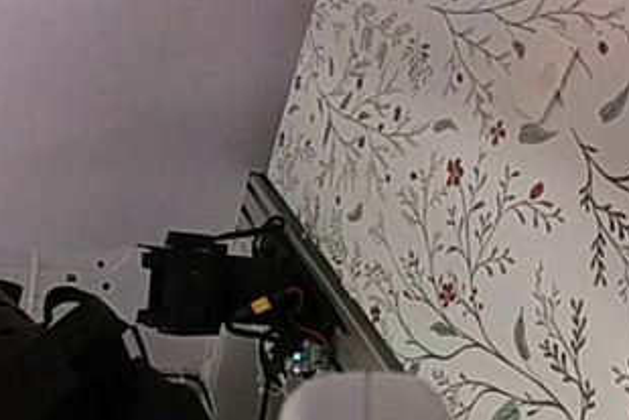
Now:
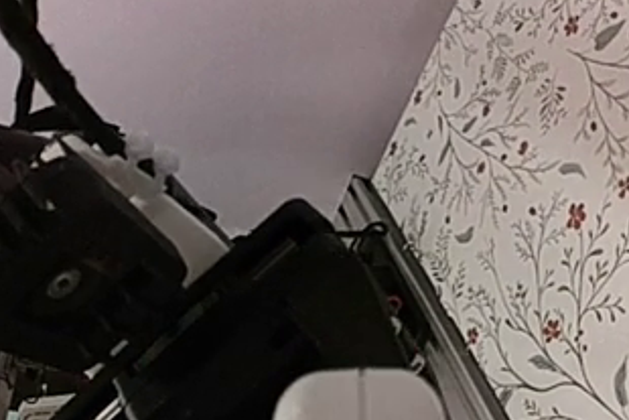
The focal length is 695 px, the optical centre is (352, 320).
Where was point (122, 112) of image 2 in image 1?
[9, 149]
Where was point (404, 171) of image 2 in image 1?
[294, 159]
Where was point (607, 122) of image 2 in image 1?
[472, 71]
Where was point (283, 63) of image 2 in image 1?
[159, 73]
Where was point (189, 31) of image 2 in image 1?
[61, 56]
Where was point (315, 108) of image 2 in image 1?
[199, 112]
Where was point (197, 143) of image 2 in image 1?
[88, 166]
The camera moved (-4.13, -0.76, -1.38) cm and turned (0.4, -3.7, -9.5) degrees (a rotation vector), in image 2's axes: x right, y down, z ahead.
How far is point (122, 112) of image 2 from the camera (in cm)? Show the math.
Same point in image 1: (9, 149)
Lens distortion: too large to triangulate
Estimated depth ≈ 72.8 cm
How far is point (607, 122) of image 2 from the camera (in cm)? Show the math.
Same point in image 1: (472, 71)
Lens distortion: too large to triangulate
Estimated depth ≈ 42.4 cm
